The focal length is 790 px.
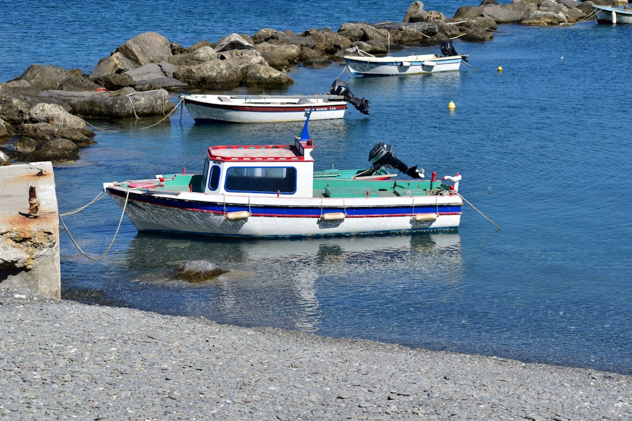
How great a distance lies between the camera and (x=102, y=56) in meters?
48.7

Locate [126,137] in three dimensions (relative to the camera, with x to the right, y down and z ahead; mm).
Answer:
(-7246, -2782, 30328)

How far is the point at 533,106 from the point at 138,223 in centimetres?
2131

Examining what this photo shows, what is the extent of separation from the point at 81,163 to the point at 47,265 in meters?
12.9

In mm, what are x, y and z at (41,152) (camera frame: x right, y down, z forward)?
(-9142, -1936, 26375)

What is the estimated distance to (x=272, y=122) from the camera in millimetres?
32219

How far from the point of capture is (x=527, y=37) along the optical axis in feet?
183

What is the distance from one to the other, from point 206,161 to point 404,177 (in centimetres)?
745

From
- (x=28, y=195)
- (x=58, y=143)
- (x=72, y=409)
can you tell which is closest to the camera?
(x=72, y=409)

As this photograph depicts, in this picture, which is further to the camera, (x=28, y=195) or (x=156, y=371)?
(x=28, y=195)

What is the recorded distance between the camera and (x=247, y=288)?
16.6 metres

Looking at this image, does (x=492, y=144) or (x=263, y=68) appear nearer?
(x=492, y=144)

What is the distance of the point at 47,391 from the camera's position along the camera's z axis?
995 centimetres

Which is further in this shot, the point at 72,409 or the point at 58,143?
the point at 58,143

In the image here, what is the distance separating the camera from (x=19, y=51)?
50.8 m

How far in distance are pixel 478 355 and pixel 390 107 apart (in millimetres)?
23558

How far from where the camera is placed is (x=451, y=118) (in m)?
33.1

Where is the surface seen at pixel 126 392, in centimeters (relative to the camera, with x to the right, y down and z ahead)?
(-242, 233, 1009)

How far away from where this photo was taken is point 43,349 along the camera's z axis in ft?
37.0

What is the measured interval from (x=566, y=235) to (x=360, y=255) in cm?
553

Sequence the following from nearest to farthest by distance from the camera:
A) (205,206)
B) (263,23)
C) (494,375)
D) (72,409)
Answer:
(72,409)
(494,375)
(205,206)
(263,23)

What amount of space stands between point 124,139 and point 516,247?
16636 millimetres

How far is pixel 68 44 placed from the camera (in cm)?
5409
